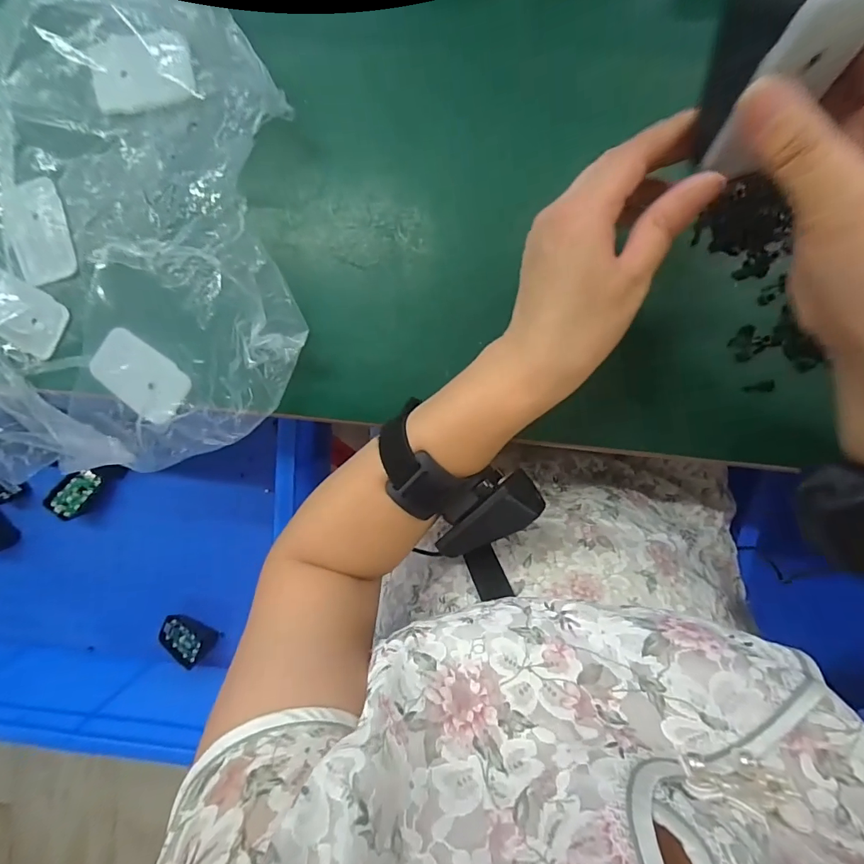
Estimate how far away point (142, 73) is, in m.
0.28
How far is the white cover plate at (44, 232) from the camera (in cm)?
30.6
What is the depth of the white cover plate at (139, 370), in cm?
30.9
